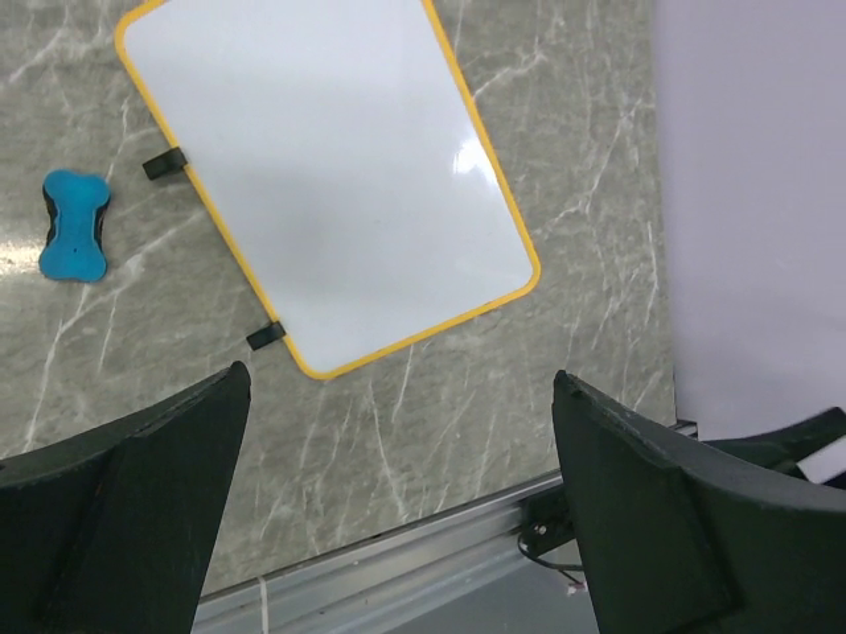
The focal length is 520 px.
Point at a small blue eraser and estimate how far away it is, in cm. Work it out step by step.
Pixel: (77, 198)
Edge pixels: (71, 279), (77, 173)
Size in the image = √((77 - 71)² + (279 - 173)²) = 106 px
True size ≈ 7.2 cm
Distance = focal length × true size / size in the image = 520 × 7.2 / 106 = 35.3 cm
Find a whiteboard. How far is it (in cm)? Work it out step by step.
Pixel: (321, 118)
Edge pixels: (207, 204), (468, 91)
Size in the image = √((468 - 207)² + (204 - 91)²) = 284 px
True size ≈ 21.0 cm
Distance = focal length × true size / size in the image = 520 × 21.0 / 284 = 38.5 cm
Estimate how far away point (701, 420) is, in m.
0.809
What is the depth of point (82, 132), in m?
0.364
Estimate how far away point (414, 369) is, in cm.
51.9
